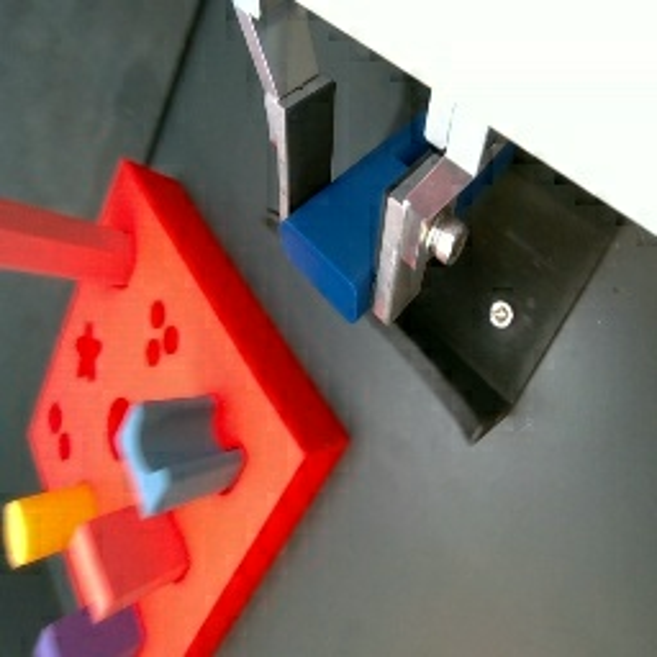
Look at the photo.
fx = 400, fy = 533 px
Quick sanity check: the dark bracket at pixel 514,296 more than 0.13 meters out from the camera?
yes
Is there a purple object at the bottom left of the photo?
Yes, a purple object is partly visible at the bottom left.
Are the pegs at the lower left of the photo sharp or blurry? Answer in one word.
Blurry
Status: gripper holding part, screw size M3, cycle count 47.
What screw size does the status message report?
M3
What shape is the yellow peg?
The yellow peg is roughly cylindrical.
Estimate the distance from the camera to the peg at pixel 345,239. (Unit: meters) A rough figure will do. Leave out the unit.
0.14
